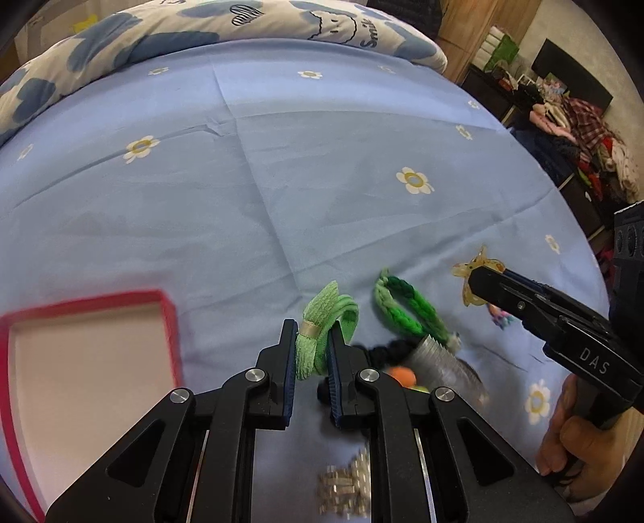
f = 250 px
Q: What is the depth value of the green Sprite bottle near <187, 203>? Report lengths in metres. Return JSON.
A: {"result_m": null}
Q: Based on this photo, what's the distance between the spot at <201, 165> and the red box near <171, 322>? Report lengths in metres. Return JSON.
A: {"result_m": 0.159}
